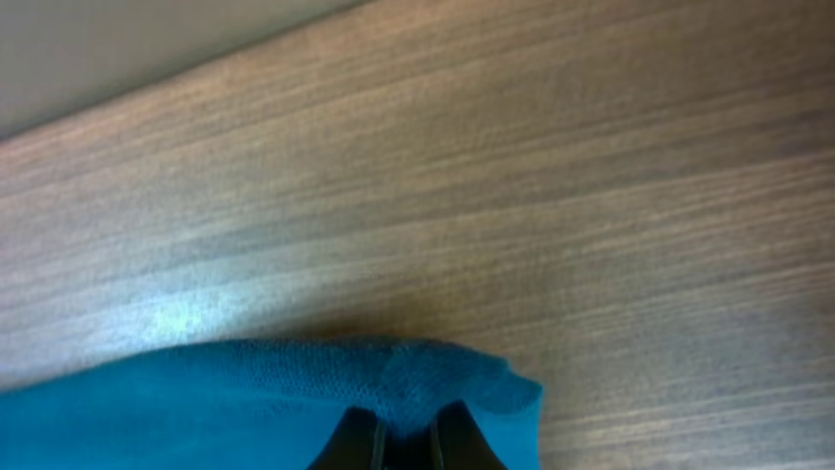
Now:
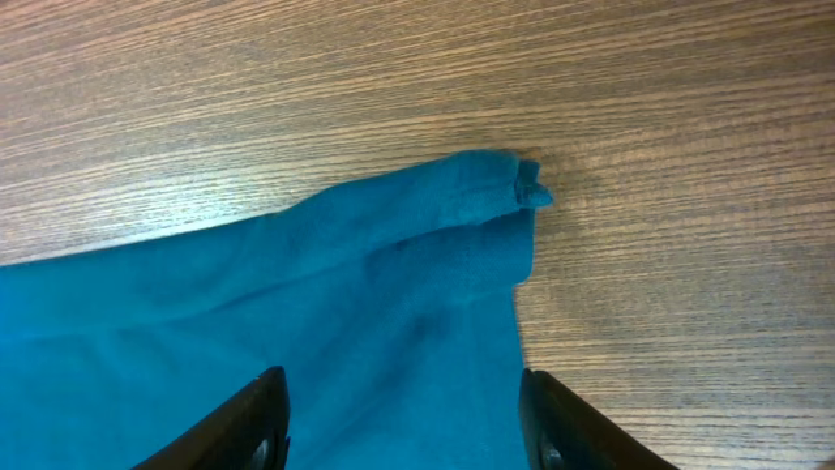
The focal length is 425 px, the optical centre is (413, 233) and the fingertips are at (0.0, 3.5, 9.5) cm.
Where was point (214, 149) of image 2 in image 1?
[216, 263]
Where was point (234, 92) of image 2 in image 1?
[233, 211]
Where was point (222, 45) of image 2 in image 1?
[220, 170]
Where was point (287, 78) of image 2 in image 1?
[284, 196]
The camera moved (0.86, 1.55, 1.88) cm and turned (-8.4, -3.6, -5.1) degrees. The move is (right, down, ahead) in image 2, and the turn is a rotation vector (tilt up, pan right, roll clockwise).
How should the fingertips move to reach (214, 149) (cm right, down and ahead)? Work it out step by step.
In image 1: (216, 263)
Lens distortion: small
Without the rotation = (216, 263) rotated by (8.4, 3.6, 5.1) degrees = (248, 185)
Parallax in y = 185 - 149 = 36 px
Pixels from centre = 185 - 233 = -48 px
Depth = (focal length × move down - pixels from centre × move ahead) / parallax = (425 × 1.55 - (-48) × 1.88) / 36 = (658.75 - (-90.24)) / 36 = 748.99 / 36 = 20.8 cm
Right of the camera = (x - centre x) × depth / focal length = (214 - 413) × 20.8 / 425 = -9.7 cm
Down from the camera = (y - centre y) × depth / focal length = (149 - 233) × 20.8 / 425 = -4.1 cm
From the fingertips = (right, down, depth) - fingertips = (-9.7, -4.1, 20.8) - (0.0, 3.5, 9.5) = (-9.7, -7.6, 11.3) cm
Would the fingertips close on that exact spot? no
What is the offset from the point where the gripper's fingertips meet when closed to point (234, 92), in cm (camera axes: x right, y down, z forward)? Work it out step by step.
In image 1: (233, 211)
Lens distortion: small
Without the rotation = (233, 211) rotated by (8.4, 3.6, 5.1) degrees = (266, 134)
Parallax in y = 134 - 92 = 42 px
Pixels from centre = 134 - 233 = -99 px
Depth = (focal length × move down - pixels from centre × move ahead) / parallax = (425 × 1.55 - (-99) × 1.88) / 42 = (658.75 - (-186.12)) / 42 = 844.87 / 42 = 20.1 cm
Right of the camera ≈ -8.6 cm
Down from the camera ≈ -6.8 cm
From the fingertips = (right, down, depth) - fingertips = (-8.6, -6.8, 20.1) - (0.0, 3.5, 9.5) = (-8.6, -10.3, 10.6) cm
Would the fingertips close on that exact spot? no
